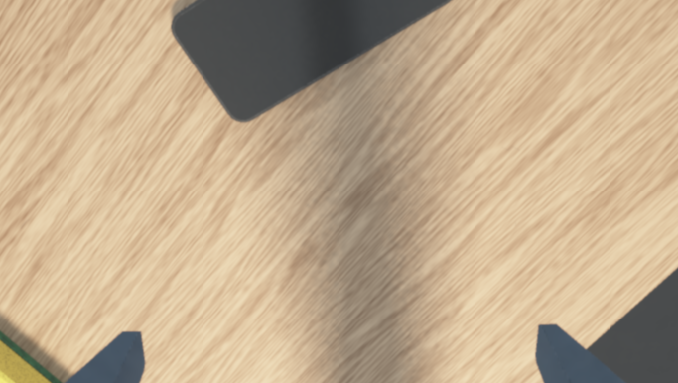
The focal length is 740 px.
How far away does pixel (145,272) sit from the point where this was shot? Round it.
Approximately 18 inches.

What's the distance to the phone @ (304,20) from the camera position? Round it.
Approximately 16 inches.

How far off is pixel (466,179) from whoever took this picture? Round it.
Approximately 17 inches.

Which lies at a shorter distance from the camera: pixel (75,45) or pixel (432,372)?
Pixel (75,45).

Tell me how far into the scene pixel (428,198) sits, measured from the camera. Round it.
Approximately 18 inches.

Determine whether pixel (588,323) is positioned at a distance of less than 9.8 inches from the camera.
No.

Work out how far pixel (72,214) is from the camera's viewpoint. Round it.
Approximately 18 inches.

